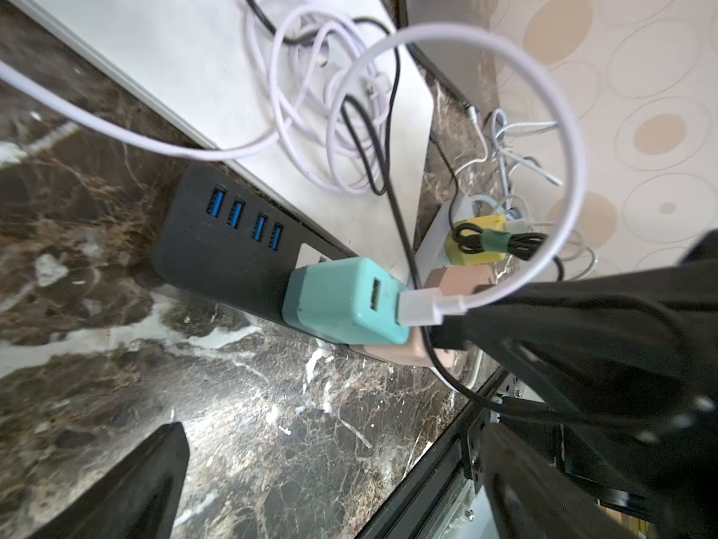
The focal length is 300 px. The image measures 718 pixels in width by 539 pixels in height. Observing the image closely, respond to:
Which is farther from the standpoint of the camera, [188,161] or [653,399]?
[188,161]

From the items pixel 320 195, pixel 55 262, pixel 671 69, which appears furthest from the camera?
pixel 671 69

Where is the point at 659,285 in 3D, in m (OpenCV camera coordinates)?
(0.099, 0.005, 0.111)

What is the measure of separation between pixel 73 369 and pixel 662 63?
2.616 ft

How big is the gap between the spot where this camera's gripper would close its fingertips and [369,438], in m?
0.15

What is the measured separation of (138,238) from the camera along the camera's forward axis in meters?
0.12

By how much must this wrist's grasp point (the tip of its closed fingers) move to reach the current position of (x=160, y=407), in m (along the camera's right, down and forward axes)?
(-0.076, 0.005, 0.027)

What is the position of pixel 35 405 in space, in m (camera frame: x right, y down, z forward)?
(-0.111, 0.044, 0.093)

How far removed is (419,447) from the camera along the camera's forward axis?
28.3 cm

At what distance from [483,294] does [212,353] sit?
0.12 m

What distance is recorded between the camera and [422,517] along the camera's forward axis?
27.5 centimetres

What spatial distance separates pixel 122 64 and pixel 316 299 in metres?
0.12

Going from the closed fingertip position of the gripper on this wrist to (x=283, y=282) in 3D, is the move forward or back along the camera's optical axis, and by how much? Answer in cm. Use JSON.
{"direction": "forward", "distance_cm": 4.7}

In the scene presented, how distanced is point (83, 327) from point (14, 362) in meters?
0.02

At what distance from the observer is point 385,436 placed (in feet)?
0.80

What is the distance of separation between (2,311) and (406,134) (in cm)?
28.5

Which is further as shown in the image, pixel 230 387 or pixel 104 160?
pixel 230 387

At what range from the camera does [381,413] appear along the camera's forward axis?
24.2 centimetres

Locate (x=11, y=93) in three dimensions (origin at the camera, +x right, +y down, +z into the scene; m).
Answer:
(-0.121, -0.058, 0.093)

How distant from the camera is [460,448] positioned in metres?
0.34

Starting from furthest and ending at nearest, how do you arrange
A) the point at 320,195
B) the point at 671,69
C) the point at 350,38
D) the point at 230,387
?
the point at 671,69 → the point at 350,38 → the point at 320,195 → the point at 230,387

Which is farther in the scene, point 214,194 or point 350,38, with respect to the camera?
point 350,38

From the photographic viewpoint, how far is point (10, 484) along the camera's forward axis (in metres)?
0.09

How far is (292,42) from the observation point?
0.18 metres

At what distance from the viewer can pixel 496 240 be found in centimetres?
24.3

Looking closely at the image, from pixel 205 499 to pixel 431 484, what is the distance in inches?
8.98

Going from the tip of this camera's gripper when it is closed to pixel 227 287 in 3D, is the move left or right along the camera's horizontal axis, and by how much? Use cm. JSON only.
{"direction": "left", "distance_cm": 4.5}
